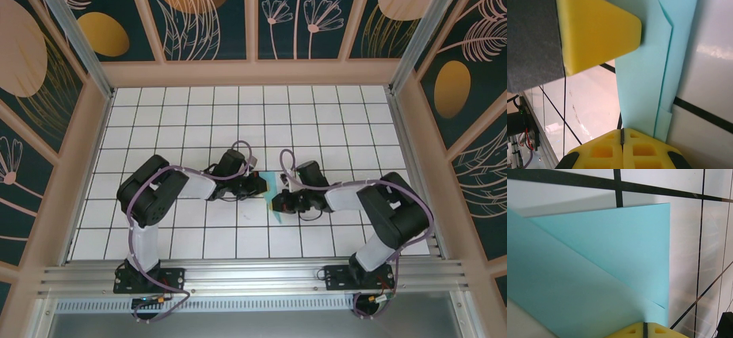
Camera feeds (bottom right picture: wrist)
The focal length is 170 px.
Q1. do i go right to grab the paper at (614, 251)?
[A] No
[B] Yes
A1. A

